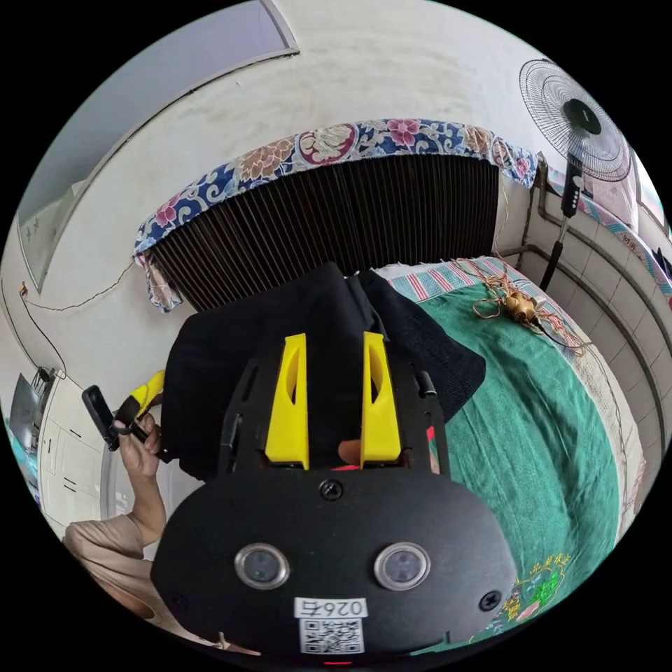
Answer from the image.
### How far away from the viewer does the point at (439, 208) sit?
Maybe 554 mm.

### The point at (401, 180) — depth?
Depth: 477 mm.

### What distance separates the point at (488, 334) from the camera?
That's 422 mm.

### the camera and the point at (225, 292) less than 800 mm apart?
Yep.

### Given the point at (484, 437) and the point at (348, 204), return the one closer to the camera.
That's the point at (484, 437).

### From the camera, how far is the point at (255, 446)?
60 mm.

